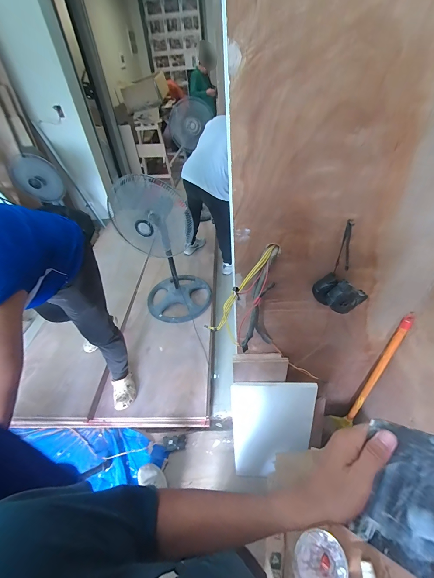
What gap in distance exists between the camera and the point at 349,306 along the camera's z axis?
0.72 metres

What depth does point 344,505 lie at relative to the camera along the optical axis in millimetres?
277

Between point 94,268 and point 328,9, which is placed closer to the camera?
point 328,9

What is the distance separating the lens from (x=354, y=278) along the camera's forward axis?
755 millimetres

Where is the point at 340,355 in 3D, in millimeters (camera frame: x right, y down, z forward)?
(469, 252, 1034)

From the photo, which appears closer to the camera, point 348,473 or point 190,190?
point 348,473

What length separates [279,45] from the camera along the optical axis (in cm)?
42.7

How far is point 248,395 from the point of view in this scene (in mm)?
1081

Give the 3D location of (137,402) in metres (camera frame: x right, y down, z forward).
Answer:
(-0.434, 0.625, 1.494)

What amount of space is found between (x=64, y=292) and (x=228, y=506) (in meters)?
0.91

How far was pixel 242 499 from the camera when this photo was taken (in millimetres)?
325

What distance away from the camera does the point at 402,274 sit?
74.9 cm

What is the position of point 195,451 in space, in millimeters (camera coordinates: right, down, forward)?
(-116, 863, 1447)

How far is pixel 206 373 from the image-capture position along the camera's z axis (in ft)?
5.33

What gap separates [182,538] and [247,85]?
2.190 ft

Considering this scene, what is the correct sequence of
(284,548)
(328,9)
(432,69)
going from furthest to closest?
(284,548)
(432,69)
(328,9)

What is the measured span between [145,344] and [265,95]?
1580mm

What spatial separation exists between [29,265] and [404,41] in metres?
1.03

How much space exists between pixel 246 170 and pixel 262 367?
0.71m

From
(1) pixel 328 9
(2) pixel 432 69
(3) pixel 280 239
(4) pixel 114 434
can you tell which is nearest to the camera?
(1) pixel 328 9

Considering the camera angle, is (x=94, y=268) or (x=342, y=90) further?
(x=94, y=268)

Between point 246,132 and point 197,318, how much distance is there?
57.13 inches

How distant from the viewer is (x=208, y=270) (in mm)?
2325
